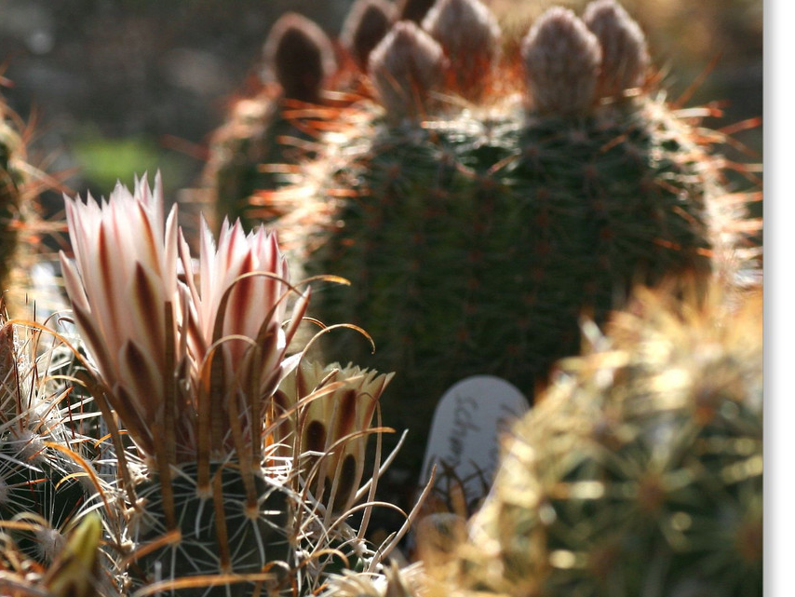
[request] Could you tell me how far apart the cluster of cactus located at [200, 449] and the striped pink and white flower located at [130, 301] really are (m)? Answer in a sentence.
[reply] As the crow flies, the cluster of cactus located at [200, 449] to the striped pink and white flower located at [130, 301] is 0.026 m.
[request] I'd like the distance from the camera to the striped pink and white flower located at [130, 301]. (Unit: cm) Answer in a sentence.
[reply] The camera sees the striped pink and white flower located at [130, 301] at a depth of 26.3 cm.
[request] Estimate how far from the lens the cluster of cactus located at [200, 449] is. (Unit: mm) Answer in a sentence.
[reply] Measured from the camera, the cluster of cactus located at [200, 449] is 272 mm away.
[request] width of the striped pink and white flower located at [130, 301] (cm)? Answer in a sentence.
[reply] The striped pink and white flower located at [130, 301] measures 1.6 cm across.
